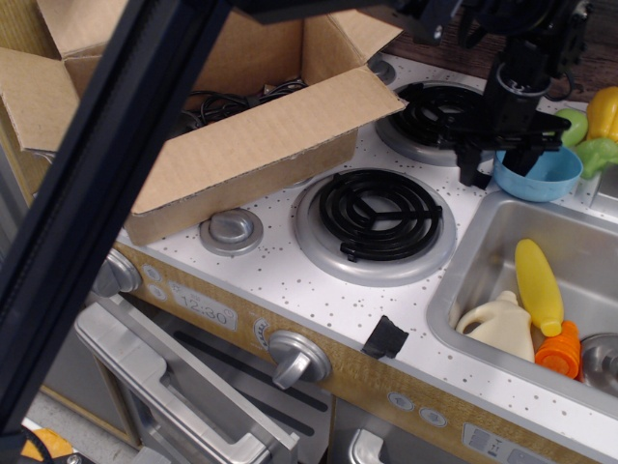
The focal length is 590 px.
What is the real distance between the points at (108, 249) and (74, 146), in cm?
3.4
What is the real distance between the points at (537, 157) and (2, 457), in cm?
44.1
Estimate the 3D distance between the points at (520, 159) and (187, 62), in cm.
39.3
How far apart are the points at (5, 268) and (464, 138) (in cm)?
38.9
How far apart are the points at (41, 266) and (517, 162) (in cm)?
43.0
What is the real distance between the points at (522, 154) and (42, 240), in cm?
41.9
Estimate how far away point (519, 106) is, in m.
0.45
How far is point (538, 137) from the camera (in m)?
0.49
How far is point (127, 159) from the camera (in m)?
0.18
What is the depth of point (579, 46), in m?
0.42
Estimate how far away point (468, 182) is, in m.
0.52
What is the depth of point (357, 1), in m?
0.16
